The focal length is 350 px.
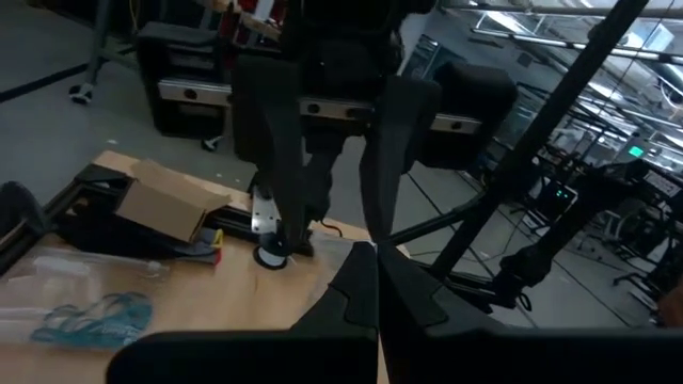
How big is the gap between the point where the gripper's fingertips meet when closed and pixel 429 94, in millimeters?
96

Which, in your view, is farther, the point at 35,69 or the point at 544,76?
the point at 544,76

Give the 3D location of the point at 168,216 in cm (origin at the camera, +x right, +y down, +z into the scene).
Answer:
(-24.1, 2.9, 47.1)

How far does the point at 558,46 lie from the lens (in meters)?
4.68

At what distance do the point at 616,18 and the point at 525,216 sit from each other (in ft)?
16.44

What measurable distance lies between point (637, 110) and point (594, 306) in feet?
8.73

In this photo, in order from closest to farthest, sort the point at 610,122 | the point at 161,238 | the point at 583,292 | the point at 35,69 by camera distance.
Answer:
the point at 161,238, the point at 35,69, the point at 583,292, the point at 610,122

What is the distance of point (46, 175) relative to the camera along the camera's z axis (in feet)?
5.34

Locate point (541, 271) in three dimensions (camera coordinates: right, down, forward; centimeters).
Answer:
(49.9, 19.3, 86.5)

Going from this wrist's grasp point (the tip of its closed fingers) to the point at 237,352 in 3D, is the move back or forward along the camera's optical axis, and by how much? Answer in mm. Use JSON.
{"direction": "back", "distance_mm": 74}

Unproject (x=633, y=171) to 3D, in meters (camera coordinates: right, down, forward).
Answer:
(0.587, -0.048, 0.693)

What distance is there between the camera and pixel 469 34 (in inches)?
197.21

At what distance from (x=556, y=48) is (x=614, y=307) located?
3385 millimetres

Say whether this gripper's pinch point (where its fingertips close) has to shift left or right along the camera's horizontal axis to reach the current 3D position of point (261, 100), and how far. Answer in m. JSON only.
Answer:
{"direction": "left", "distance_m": 0.046}

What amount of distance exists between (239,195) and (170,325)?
1.232 ft

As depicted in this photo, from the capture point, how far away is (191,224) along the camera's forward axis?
18.88 inches

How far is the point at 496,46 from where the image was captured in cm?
493.5

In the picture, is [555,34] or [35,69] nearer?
[35,69]

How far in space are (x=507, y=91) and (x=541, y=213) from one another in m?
5.55

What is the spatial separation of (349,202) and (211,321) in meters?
2.69

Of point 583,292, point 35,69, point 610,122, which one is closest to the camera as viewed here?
point 35,69

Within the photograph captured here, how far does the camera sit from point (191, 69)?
0.17 metres

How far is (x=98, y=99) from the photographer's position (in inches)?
99.52

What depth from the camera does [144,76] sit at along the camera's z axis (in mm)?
160

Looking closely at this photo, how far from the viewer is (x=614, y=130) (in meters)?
4.50

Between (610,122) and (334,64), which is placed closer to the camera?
(334,64)

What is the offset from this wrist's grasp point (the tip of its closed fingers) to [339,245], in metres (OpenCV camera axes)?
(-0.019, 0.091, 0.642)
